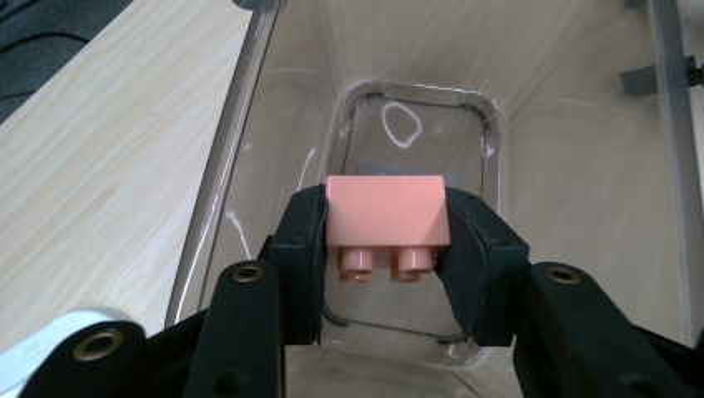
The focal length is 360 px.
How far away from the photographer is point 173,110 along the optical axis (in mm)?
283

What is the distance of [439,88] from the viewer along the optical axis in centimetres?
27.9

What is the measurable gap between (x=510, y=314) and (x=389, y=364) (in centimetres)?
16.8

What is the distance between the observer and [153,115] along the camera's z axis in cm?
28.2

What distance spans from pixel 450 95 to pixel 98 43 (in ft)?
0.979

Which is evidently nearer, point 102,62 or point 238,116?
point 238,116

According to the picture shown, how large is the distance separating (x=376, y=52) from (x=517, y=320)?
0.258 meters

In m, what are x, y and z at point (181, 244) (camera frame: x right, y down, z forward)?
(-0.119, 0.032, 0.251)

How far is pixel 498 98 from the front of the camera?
278 millimetres

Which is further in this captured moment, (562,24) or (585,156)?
(562,24)

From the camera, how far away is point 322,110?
0.904ft

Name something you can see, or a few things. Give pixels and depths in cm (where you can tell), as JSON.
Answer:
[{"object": "pink two-stud brick", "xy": [387, 218], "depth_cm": 9.6}, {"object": "clear plastic bin", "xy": [249, 150]}]

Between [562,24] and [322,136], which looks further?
[562,24]

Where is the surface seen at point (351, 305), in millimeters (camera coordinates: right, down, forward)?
(0, 70, 236)

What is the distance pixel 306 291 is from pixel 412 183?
43 millimetres

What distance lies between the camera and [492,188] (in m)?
0.256

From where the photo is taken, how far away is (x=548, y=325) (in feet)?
0.201

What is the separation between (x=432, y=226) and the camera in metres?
0.095
